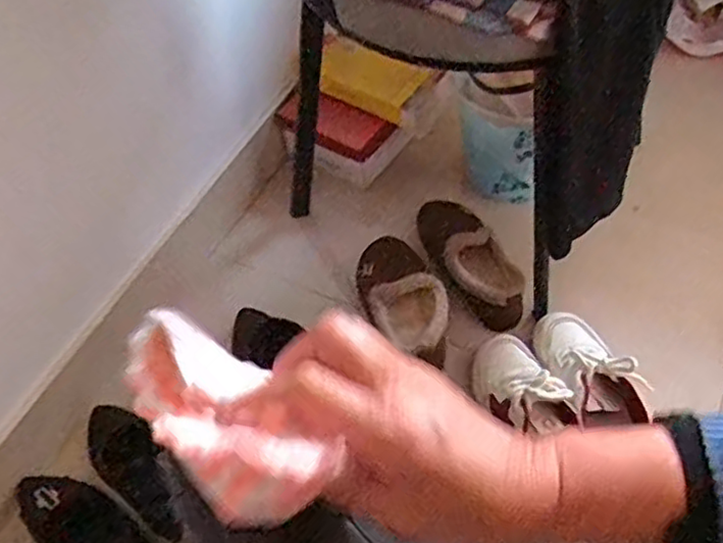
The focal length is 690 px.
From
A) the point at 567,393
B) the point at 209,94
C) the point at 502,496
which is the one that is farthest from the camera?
the point at 209,94

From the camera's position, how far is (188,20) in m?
1.03

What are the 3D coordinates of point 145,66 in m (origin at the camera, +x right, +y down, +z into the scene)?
(-0.302, -0.287, 1.047)

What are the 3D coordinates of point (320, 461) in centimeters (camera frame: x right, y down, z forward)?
(-1.6, 7.8, 28.1)

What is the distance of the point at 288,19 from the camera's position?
1026 mm

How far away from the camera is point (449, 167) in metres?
1.11

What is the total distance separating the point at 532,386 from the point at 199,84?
2.152ft

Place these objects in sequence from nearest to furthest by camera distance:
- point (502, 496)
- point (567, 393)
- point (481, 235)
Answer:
point (502, 496) → point (567, 393) → point (481, 235)

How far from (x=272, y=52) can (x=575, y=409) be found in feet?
2.19

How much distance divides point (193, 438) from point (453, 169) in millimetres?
871

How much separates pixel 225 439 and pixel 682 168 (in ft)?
3.46

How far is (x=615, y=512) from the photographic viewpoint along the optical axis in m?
0.29

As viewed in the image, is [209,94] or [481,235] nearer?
[481,235]

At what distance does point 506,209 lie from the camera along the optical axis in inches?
42.57

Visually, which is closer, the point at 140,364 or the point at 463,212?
the point at 140,364

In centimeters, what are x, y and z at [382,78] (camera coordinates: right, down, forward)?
(3.5, -29.1, 107.1)

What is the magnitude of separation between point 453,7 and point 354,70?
0.45 metres

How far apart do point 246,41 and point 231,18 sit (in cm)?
3.4

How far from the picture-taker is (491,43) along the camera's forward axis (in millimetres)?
674

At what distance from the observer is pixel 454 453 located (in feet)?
0.96

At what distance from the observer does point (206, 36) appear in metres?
1.04

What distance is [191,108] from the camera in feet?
3.53

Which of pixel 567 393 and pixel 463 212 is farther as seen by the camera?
pixel 463 212
